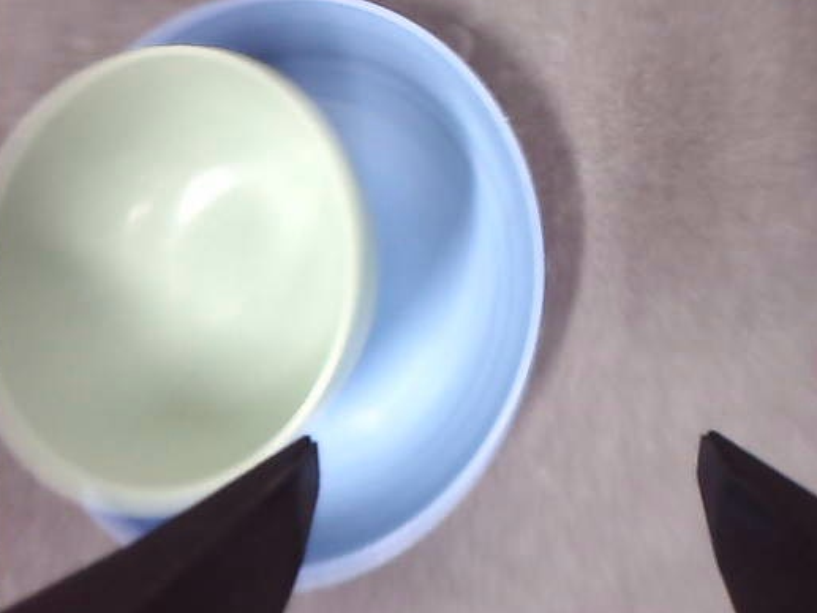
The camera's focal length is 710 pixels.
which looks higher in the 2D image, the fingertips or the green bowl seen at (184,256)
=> the green bowl seen at (184,256)
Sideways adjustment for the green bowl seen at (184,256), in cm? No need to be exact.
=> 12 left
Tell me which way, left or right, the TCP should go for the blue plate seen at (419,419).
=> left
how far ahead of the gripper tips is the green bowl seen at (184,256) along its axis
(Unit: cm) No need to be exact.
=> 15
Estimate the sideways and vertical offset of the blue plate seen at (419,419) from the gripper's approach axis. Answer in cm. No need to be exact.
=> 3 left and 6 down
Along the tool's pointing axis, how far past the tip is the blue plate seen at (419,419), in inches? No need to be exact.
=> 4
